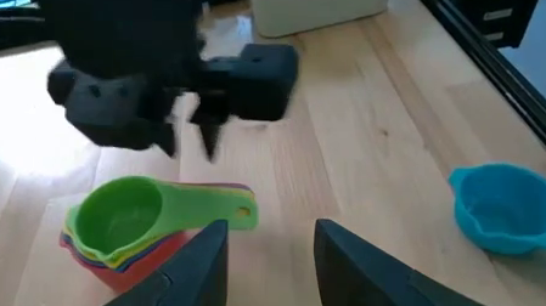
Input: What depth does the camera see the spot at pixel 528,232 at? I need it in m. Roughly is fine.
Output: 0.30 meters
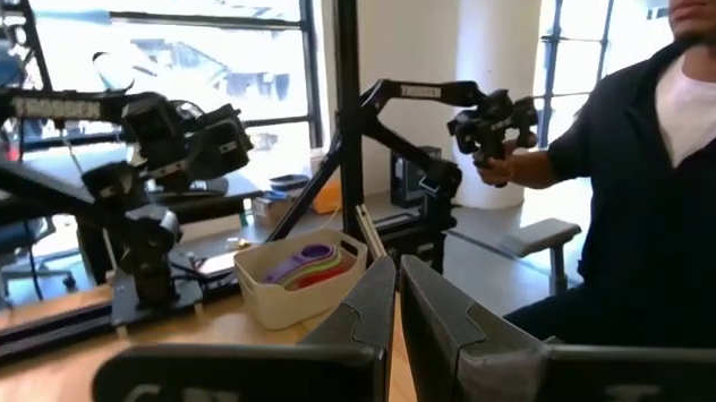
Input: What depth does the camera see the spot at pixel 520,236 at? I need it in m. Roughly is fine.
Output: 0.92 meters
